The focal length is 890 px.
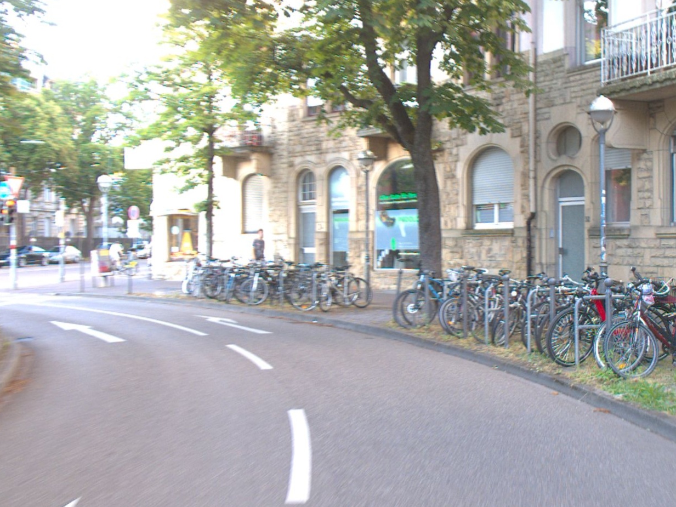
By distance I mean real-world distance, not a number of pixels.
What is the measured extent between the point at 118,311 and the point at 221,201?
10577 mm

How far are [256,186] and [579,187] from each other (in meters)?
14.3

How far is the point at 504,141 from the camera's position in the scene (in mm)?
21790

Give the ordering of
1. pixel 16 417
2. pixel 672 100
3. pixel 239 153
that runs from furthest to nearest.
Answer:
1. pixel 239 153
2. pixel 672 100
3. pixel 16 417

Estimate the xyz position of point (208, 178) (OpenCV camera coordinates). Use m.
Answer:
(-3.95, -2.20, 27.53)

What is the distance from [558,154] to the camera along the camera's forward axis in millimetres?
20395

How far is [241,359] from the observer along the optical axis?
40.9 ft

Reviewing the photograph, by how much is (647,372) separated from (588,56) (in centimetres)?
1194

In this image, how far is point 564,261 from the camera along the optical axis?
20.3m

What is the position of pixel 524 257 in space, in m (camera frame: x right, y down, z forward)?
(4.49, 0.11, 21.04)

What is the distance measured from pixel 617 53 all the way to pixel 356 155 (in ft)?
36.6

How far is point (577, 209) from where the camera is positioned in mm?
19897

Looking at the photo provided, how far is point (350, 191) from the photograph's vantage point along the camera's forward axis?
2779 cm

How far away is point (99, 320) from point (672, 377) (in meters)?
13.4

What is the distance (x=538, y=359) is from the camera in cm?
1139

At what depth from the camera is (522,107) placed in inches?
833

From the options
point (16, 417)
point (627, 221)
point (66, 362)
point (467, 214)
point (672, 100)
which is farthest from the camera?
point (467, 214)

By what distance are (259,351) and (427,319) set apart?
3628 mm

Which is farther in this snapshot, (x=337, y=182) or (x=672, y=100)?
(x=337, y=182)

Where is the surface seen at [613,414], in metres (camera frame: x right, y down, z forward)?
(2.67, 1.48, 8.42)

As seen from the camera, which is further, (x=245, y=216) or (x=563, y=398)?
(x=245, y=216)

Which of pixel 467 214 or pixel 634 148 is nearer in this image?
pixel 634 148

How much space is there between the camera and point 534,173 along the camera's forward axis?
20.7 metres
